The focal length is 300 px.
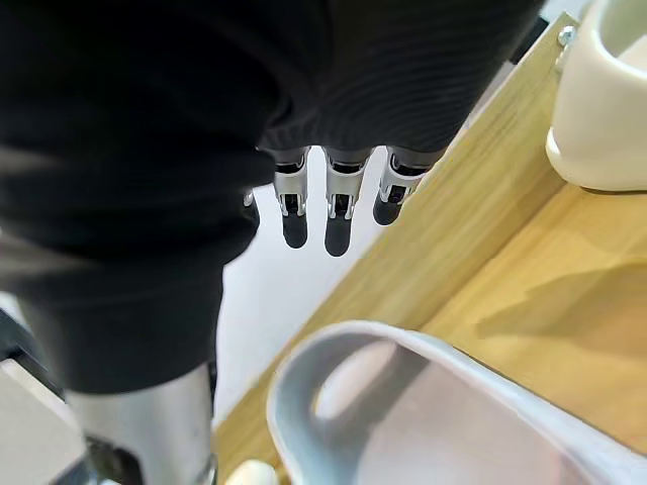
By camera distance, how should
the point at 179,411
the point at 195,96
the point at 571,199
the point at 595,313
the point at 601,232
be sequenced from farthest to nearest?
1. the point at 571,199
2. the point at 601,232
3. the point at 595,313
4. the point at 179,411
5. the point at 195,96

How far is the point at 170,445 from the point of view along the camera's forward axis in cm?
6.5

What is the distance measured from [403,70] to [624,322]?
0.112 metres

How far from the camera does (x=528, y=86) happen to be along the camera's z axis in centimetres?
21.1

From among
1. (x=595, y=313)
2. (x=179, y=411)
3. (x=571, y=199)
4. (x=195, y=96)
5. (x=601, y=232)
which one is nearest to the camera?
(x=195, y=96)

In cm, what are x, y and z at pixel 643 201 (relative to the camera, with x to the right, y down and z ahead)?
(13.7, -2.2, 12.5)

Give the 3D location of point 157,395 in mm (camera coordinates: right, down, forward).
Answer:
(-31, 28, 60)

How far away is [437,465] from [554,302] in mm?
86

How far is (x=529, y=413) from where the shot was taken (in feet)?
0.229

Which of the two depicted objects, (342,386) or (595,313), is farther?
(342,386)

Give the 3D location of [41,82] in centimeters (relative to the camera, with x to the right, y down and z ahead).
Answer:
(-2.9, -1.9, 3.2)

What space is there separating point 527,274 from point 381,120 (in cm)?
14.3

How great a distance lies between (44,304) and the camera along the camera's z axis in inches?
1.84

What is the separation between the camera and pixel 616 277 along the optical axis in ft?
0.372

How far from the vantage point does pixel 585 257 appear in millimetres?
134

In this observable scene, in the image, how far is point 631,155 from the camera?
0.403 feet

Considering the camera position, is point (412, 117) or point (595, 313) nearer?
point (412, 117)

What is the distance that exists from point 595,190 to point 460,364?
13.4 centimetres

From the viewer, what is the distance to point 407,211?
245mm

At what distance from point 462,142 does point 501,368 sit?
0.543 feet

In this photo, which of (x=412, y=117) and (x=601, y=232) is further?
(x=601, y=232)

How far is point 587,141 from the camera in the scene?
136mm

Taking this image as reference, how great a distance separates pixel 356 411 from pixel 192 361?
11.1 cm
